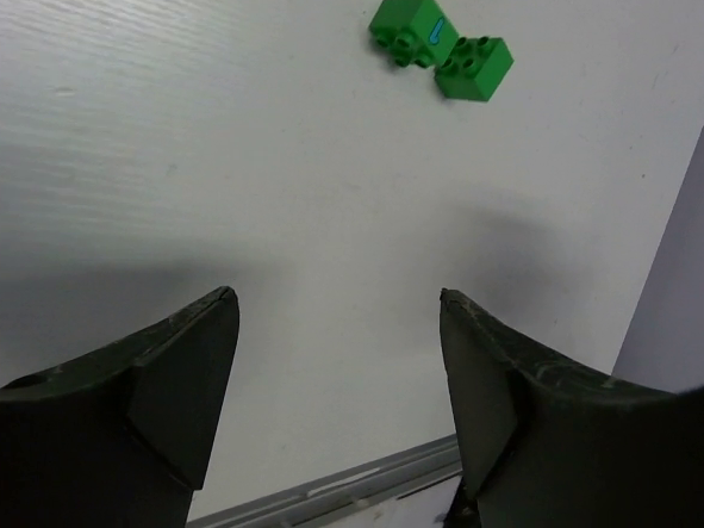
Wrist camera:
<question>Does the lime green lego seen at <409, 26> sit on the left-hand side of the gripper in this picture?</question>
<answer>No.</answer>
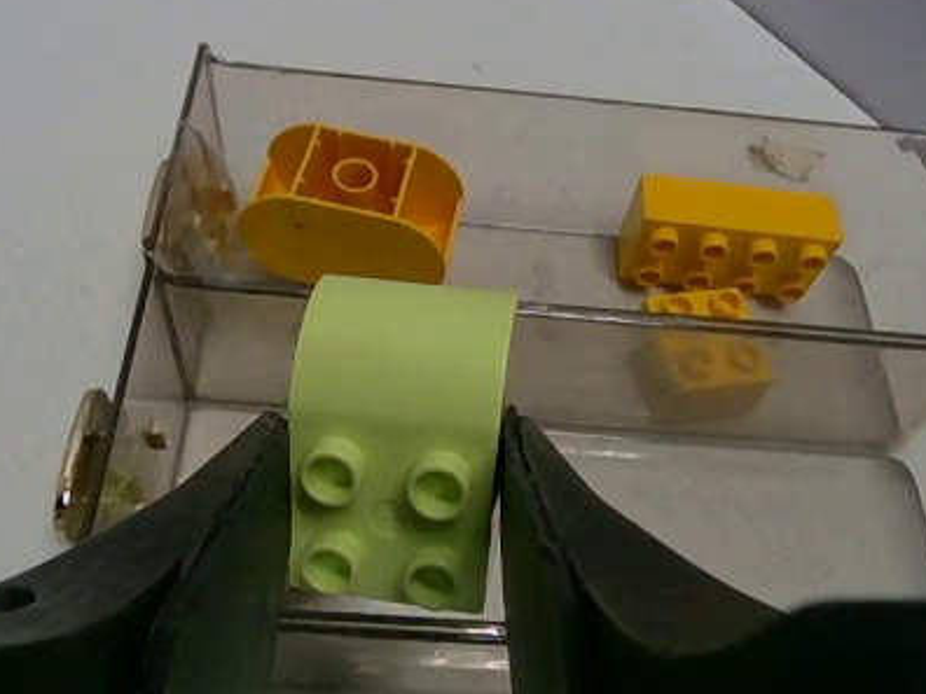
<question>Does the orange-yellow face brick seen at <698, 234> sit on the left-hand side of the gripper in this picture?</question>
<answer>No.</answer>
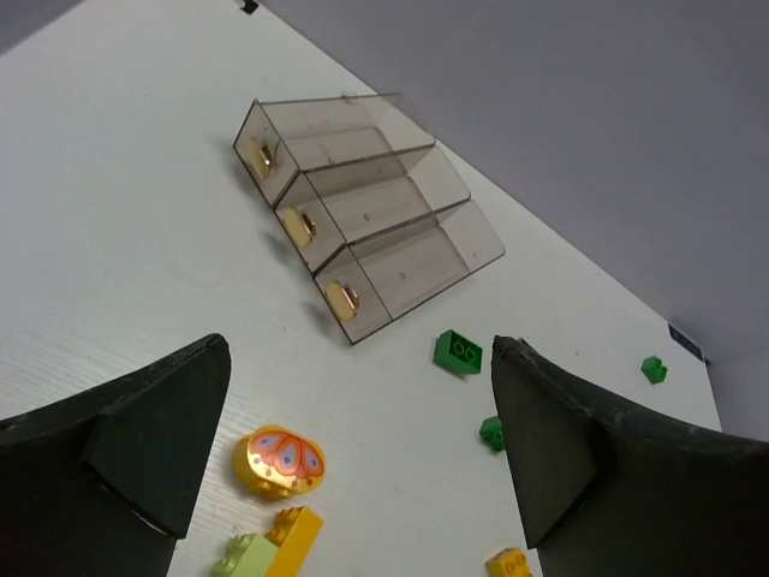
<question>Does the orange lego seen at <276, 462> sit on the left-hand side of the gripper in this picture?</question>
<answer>Yes.</answer>
